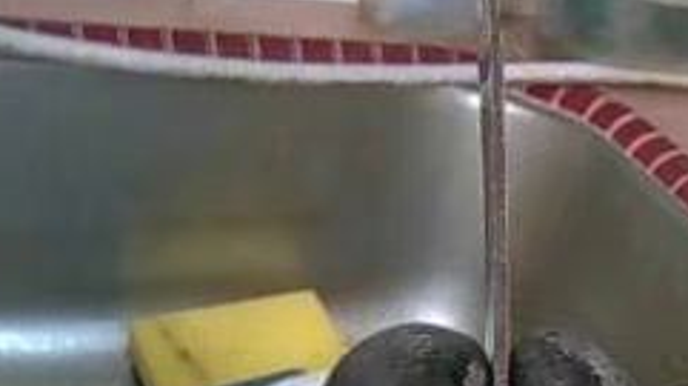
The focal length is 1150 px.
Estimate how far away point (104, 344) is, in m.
0.525
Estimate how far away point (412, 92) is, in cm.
52.3
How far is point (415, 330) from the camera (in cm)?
10.4
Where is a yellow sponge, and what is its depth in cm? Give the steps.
Position in the image: (198, 350)
Edges: (136, 363), (332, 325)
Apparent size = sqrt((332 - 136)^2 + (363 - 325)^2) = 200 px
Physical size: about 9.2 cm
Distance = focal length * physical size / apparent size = 1150 * 9.2 / 200 = 52.9 cm
